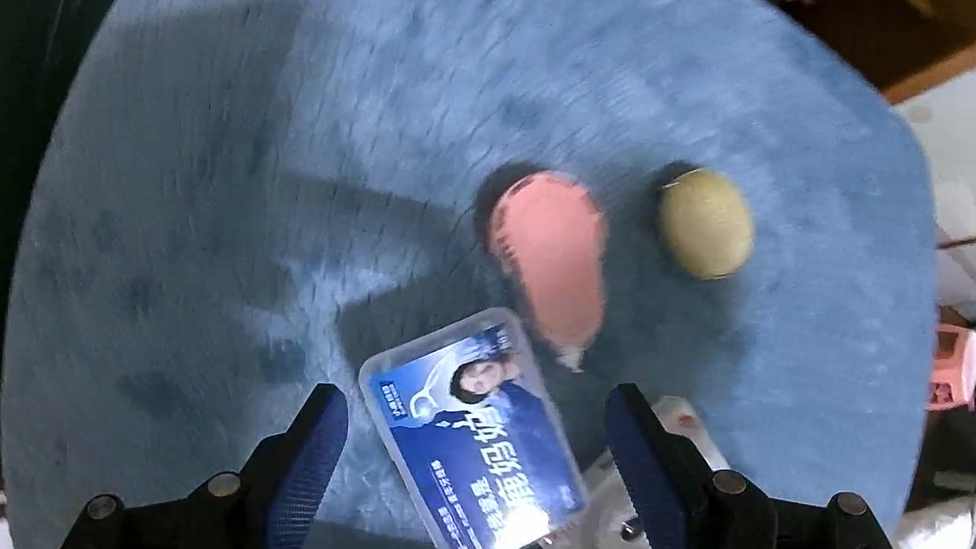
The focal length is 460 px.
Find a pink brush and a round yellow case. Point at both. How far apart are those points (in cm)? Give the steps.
Pink brush: at (556, 260), depth ≈ 17.9 cm
Round yellow case: at (705, 222), depth ≈ 19.3 cm
Offset in the image plane ≈ 7.8 cm
Depth offset = 19.3 − 17.9 = 1.4 cm
Total distance = √(offset in the image plane² + depth offset²) = √(7.8² + 1.4²) = 7.9 cm
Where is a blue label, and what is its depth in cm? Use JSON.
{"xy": [474, 437], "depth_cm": 14.9}
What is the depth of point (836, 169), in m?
0.23
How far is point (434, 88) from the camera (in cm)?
19.3
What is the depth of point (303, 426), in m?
0.09
